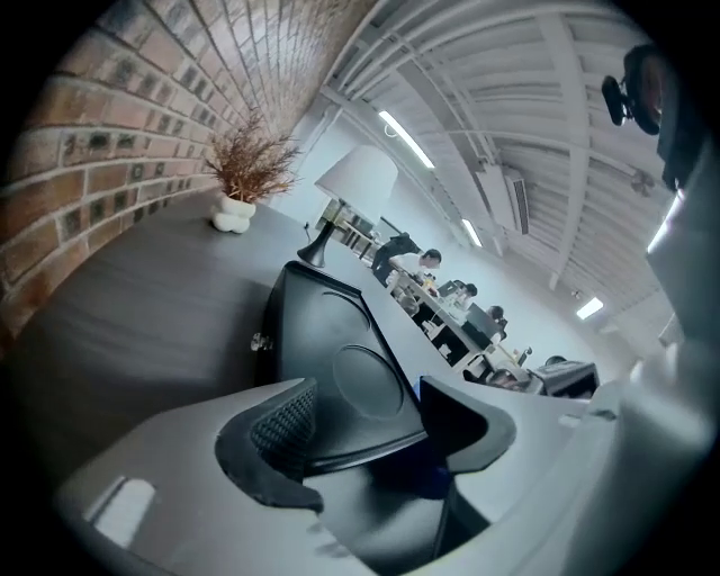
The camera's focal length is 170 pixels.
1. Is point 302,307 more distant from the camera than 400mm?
no
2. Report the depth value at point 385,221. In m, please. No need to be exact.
3.64m
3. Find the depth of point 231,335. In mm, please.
171mm
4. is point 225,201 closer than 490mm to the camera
yes
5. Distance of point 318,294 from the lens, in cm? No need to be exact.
22cm
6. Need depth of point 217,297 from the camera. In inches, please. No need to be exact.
8in
